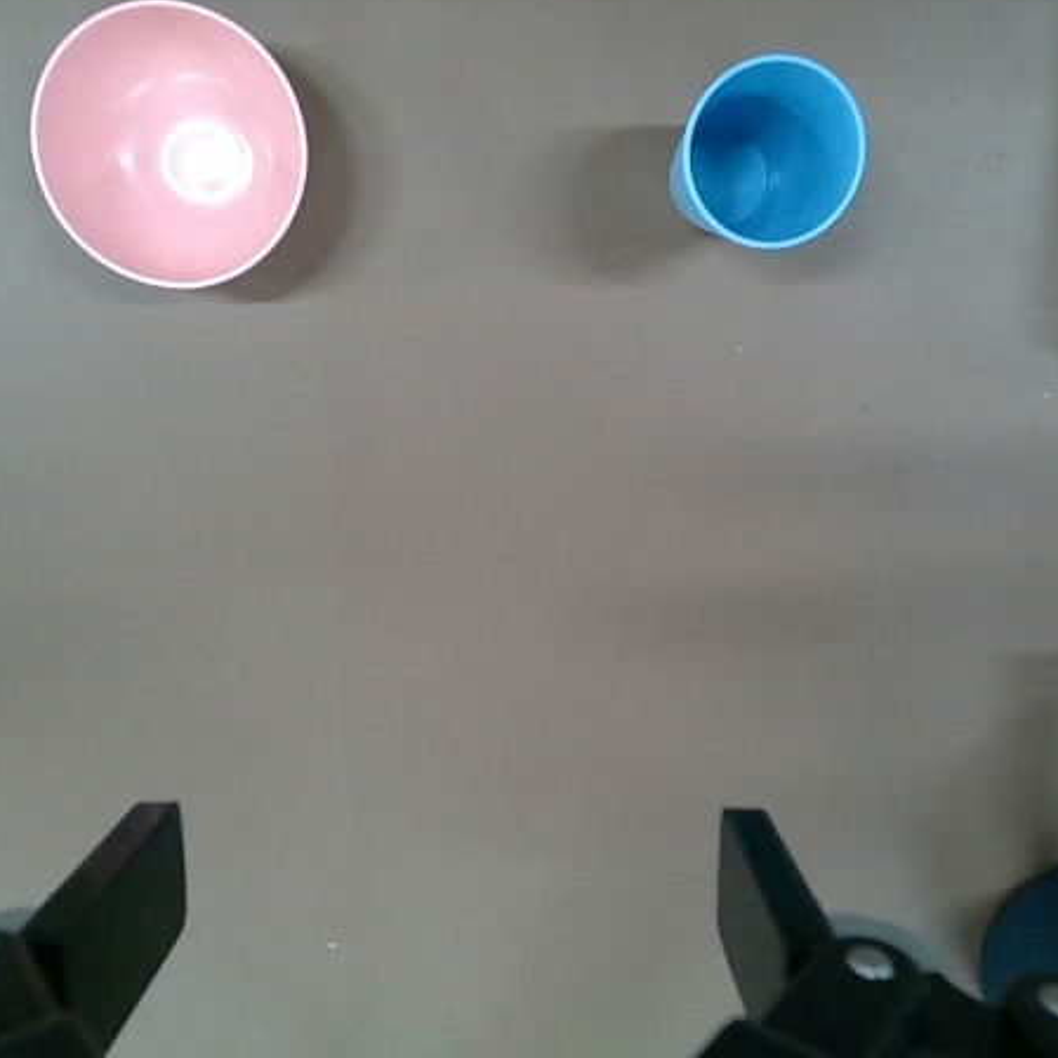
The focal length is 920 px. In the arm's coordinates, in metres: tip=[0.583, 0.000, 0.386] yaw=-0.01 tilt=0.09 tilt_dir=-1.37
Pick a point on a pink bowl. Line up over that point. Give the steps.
Pink bowl: pixel (168, 128)
Spot straight below the gripper: (484, 467)
Offset right in the image ≈ -0.164 m
Offset up in the image ≈ 0.189 m
Image right, in the arm's axes = (cos(yaw), sin(yaw)) = (cos(-0.01), sin(-0.01)) = (1.000, -0.010)
Image up, in the arm's axes = (-sin(yaw), cos(yaw)) = (0.010, 1.000)
Move = offset right · image right + offset up · image up = -0.164 · (1.000, -0.010) + 0.189 · (0.010, 1.000) = (-0.162, 0.191) m
Target = tip + move = (0.583, 0.000) + (-0.162, 0.191) = (0.421, 0.191) m
Distance to move = √((-0.162)² + 0.191²) = 0.250 m
Lined up before moving (within 0.02 m)? 0.250 ≥ 0.02, so no
